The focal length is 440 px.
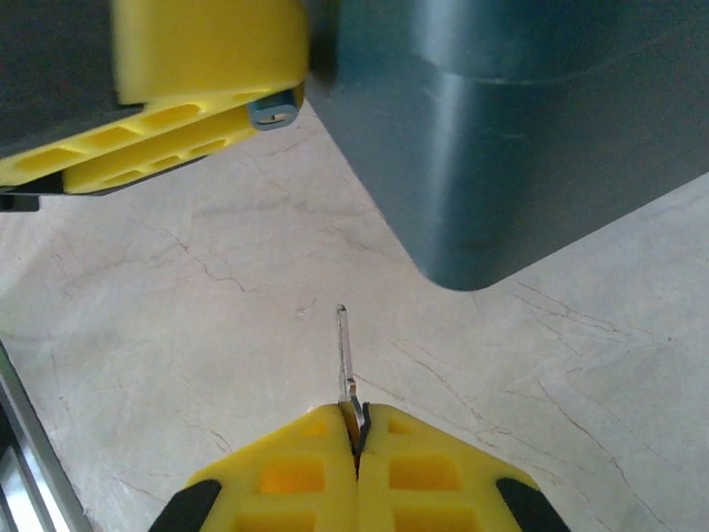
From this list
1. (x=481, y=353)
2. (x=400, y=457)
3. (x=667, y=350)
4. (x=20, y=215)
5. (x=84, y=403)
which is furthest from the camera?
(x=20, y=215)

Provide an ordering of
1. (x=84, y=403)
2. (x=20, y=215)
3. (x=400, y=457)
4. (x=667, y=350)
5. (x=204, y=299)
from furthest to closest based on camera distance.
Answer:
(x=20, y=215), (x=84, y=403), (x=204, y=299), (x=667, y=350), (x=400, y=457)

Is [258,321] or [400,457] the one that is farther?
[258,321]

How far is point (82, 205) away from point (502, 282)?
0.290 metres

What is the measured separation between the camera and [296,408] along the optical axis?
17.8 centimetres

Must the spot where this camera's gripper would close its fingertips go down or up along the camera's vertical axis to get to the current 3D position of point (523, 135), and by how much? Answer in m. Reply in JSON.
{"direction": "up", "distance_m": 0.054}

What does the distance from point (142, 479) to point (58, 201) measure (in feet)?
0.725

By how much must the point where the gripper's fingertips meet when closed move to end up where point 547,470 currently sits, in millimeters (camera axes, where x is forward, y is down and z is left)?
(35, 25, -57)

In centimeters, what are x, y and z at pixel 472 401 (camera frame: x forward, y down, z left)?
(14.3, 4.4, -4.1)

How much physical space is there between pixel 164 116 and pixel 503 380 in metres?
0.121

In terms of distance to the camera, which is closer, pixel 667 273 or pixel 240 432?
pixel 667 273

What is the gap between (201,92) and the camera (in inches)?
2.71

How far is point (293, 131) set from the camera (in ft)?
0.690

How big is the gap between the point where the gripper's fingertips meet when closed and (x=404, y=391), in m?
0.066

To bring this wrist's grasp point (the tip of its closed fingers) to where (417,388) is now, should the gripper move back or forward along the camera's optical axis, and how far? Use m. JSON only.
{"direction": "forward", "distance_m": 0.061}

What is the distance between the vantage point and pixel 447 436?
0.076 metres

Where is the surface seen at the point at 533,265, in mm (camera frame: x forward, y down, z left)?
(142, -1, -60)

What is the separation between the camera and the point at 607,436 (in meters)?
0.122

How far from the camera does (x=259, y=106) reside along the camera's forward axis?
0.089 m

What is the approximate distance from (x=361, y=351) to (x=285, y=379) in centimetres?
3.9

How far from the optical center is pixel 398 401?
0.156 meters

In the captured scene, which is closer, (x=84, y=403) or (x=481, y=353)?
(x=481, y=353)

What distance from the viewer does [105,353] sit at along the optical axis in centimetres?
25.4

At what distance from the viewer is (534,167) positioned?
0.069 meters

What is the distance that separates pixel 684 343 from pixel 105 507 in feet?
0.874

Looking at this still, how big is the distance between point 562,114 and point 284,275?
149 millimetres

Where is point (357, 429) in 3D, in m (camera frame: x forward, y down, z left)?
(0.079, 0.030, -0.001)
